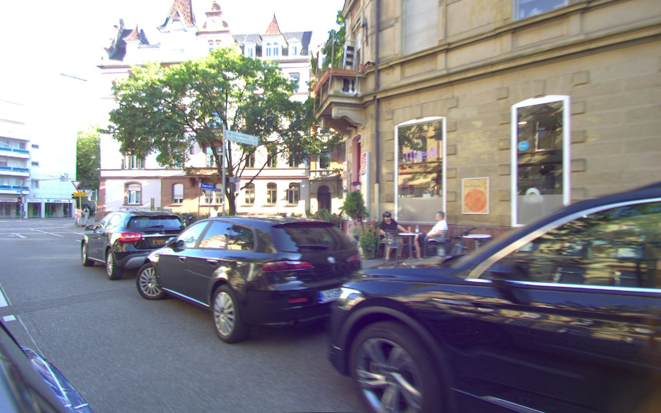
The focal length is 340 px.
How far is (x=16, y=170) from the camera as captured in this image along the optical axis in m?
52.5

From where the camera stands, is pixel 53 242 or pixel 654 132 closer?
pixel 654 132

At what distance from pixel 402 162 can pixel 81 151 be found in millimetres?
75665

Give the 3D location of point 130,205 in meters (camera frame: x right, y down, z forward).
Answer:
(-21.61, 0.01, 38.19)

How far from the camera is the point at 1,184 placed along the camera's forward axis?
52.3 metres

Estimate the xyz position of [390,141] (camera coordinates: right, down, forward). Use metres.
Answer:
(1.90, -1.80, 9.95)

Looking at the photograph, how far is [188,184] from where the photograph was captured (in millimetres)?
37023

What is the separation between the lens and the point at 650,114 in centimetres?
646

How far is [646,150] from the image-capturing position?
21.3 feet

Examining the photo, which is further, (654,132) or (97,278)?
(97,278)

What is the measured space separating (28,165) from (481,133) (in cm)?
6920

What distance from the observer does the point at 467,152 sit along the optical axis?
8597 millimetres

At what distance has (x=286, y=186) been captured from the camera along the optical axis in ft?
120

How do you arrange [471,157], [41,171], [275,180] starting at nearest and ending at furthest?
[471,157] → [275,180] → [41,171]

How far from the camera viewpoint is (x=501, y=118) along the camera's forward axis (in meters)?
8.12

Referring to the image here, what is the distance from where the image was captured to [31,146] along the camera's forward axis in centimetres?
5419

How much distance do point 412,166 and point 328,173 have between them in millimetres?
25370

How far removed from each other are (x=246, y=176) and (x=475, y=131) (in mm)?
30911

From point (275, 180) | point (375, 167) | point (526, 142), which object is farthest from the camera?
point (275, 180)

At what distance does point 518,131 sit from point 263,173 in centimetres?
3082

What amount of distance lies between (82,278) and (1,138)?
203ft

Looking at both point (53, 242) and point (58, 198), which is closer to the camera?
point (53, 242)

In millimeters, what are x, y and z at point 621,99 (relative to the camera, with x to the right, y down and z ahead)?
(5809, -2008, 6740)
